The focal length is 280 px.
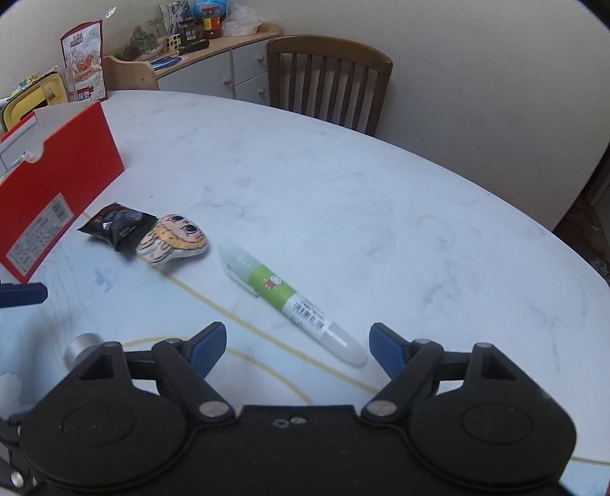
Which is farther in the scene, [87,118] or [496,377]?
[87,118]

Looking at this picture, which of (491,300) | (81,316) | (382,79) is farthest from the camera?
(382,79)

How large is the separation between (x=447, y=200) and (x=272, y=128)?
0.825 ft

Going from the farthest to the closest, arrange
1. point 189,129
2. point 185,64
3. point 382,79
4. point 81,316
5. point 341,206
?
1. point 382,79
2. point 185,64
3. point 189,129
4. point 341,206
5. point 81,316

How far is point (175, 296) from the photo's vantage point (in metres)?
0.214

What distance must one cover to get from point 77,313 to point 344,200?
28.4 cm

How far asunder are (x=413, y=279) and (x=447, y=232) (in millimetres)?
78

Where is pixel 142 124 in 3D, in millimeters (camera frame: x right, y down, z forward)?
(-269, -234, 395)

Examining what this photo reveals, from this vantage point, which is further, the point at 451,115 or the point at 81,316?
the point at 451,115

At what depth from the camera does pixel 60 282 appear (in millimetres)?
214

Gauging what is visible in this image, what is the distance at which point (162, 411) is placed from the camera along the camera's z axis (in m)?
0.051

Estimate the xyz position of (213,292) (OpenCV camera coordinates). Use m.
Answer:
(-0.068, 0.025, 0.218)

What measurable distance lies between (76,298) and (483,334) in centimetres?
36.8

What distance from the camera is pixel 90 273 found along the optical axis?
222 millimetres

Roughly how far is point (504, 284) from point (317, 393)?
209mm

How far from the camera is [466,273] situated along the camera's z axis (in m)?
0.234

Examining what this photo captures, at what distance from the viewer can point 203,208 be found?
0.892 feet

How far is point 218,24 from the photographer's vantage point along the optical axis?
0.741 metres

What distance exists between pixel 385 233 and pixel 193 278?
0.582ft

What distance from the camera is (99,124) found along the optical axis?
246 millimetres

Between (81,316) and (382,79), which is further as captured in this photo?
(382,79)

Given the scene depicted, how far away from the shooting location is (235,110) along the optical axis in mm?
405

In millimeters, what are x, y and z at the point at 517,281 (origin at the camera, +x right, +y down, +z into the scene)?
(227, 21, 230)
